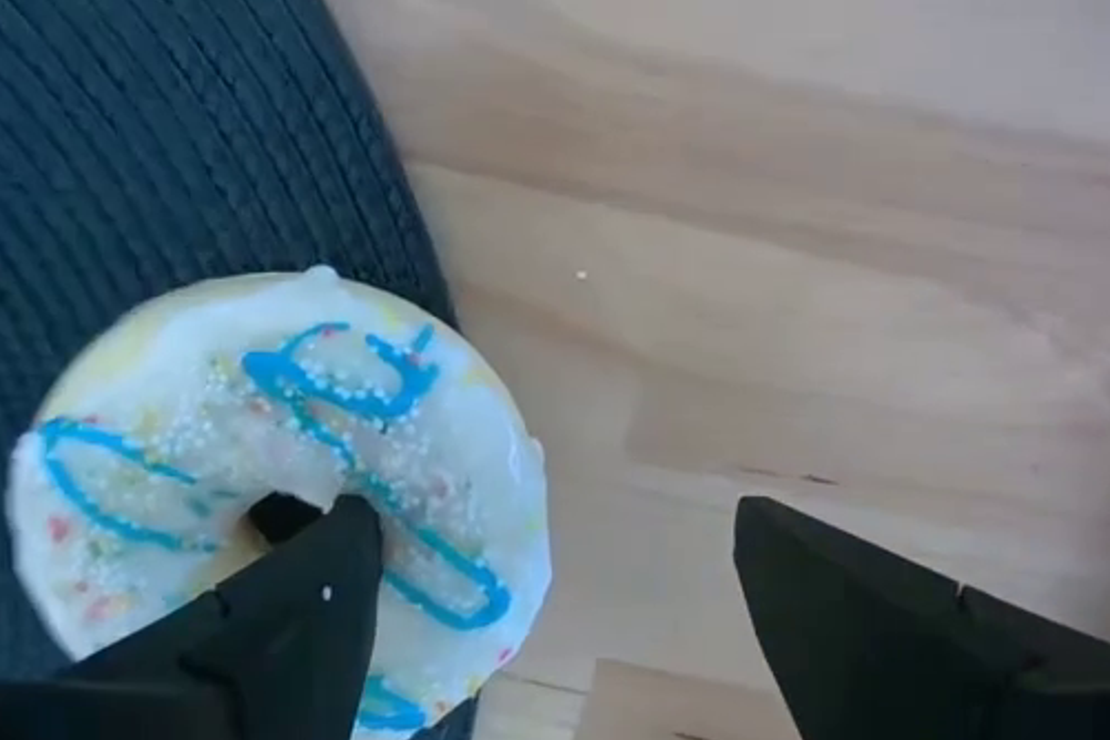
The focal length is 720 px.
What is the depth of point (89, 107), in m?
0.109
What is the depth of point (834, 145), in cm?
10.9
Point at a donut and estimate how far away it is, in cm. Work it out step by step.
Position in the image: (275, 384)
Opposite edges: (42, 405), (546, 587)
Size in pixels = sqrt((546 - 42)^2 + (587 - 405)^2) = 536 px
Physical size ≈ 7.5 cm
Distance from the camera = focal length * physical size / size in pixels = 720 * 7.5 / 536 = 10.1 cm
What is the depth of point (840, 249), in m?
0.113
